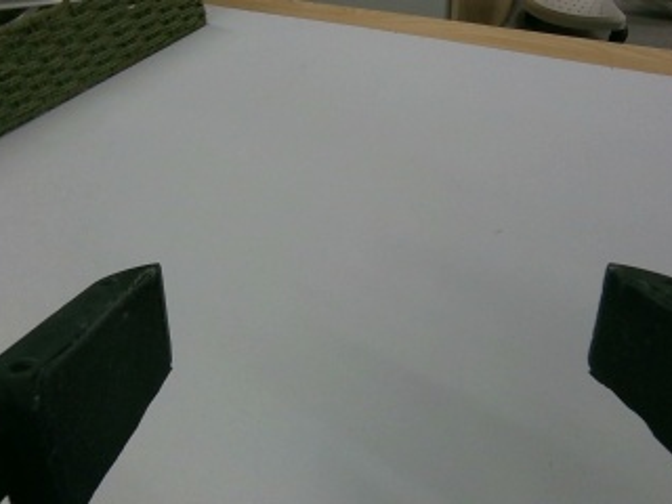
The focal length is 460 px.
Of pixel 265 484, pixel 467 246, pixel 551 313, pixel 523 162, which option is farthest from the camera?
pixel 523 162

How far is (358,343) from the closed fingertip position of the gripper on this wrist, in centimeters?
11.4

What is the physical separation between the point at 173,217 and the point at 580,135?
11.03 inches

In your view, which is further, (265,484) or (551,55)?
(551,55)

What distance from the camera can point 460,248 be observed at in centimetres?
25.3

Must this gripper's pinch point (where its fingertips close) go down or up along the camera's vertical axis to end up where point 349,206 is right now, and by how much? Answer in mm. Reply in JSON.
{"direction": "up", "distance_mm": 35}

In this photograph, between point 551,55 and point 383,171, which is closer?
point 383,171

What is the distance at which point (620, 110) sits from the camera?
0.325 meters

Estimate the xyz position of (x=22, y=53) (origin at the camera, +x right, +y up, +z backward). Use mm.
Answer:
(-270, 171, -390)

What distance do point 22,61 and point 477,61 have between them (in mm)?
395

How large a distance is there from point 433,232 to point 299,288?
0.276 ft

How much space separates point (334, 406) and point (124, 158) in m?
0.265

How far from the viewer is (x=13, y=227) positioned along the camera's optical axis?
1.016 ft

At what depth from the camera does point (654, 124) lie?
1.012ft

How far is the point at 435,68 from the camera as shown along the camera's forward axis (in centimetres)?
39.7

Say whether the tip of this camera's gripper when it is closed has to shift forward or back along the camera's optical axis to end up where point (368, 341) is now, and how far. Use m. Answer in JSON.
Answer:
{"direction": "forward", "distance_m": 0.107}

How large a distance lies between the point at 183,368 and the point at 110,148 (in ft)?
0.757

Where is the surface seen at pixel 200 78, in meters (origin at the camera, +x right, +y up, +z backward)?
(-0.129, 0.165, -0.434)

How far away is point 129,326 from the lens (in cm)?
7.6

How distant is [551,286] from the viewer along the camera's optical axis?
8.99 inches

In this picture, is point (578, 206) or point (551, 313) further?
point (578, 206)

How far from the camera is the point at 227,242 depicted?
0.277m

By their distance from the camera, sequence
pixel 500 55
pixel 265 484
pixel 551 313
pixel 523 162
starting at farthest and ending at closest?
pixel 500 55
pixel 523 162
pixel 551 313
pixel 265 484

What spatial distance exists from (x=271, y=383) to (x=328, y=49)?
1.150ft

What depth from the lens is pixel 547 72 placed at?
37.1cm

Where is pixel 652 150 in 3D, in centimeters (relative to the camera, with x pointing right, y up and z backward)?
(20.4, 6.6, -29.1)

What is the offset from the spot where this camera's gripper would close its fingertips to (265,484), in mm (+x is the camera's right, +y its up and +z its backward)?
(-37, -85, -68)
